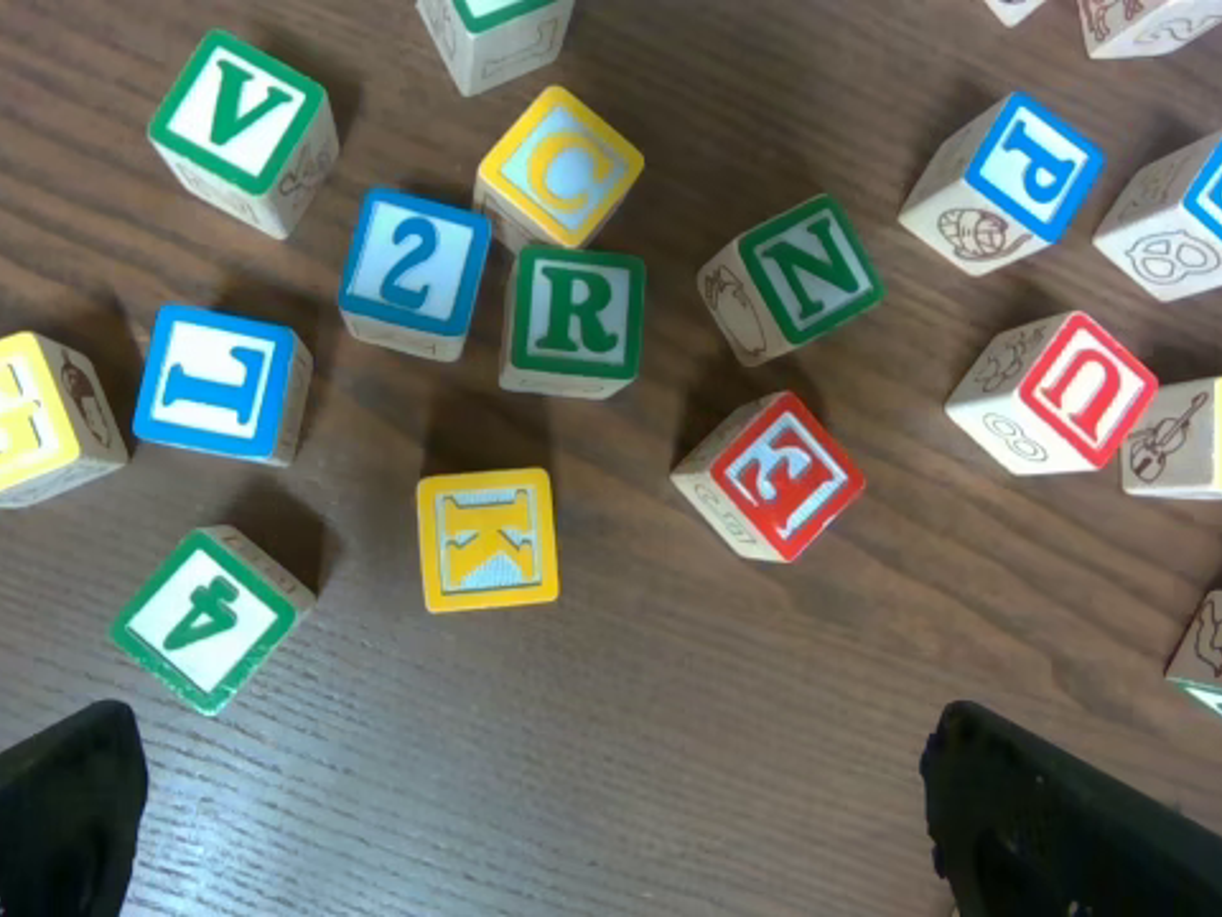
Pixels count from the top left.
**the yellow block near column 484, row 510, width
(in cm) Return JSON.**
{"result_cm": 2.9}

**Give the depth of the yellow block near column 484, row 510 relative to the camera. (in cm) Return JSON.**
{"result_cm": 18.5}

